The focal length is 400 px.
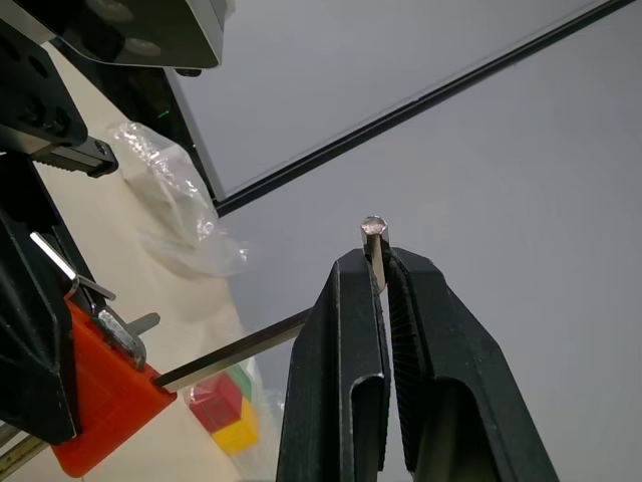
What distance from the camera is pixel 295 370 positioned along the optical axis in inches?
2.54

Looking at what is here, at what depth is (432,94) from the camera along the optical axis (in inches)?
32.62

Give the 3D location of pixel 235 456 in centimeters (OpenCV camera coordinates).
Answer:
(-9.1, 23.6, 42.5)

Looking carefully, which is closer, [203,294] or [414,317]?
[414,317]

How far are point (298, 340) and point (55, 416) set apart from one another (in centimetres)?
6.8

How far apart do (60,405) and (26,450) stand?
0.079 ft

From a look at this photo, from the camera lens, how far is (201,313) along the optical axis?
20.59 inches

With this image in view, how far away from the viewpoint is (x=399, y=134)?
33.07 inches

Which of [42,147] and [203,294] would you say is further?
[203,294]

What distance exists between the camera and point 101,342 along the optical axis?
101 mm

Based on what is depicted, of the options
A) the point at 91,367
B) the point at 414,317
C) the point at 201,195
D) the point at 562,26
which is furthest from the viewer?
the point at 562,26

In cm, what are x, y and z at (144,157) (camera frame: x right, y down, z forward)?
(-20.5, -9.8, 46.3)

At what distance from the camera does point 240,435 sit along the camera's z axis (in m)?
0.406

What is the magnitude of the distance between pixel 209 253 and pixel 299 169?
40.0 centimetres

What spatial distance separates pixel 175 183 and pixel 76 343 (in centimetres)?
40.8

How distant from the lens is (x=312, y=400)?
0.061 m

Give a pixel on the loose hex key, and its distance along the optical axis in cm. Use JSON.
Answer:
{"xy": [236, 350], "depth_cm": 10.9}

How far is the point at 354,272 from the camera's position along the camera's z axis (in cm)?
8.2
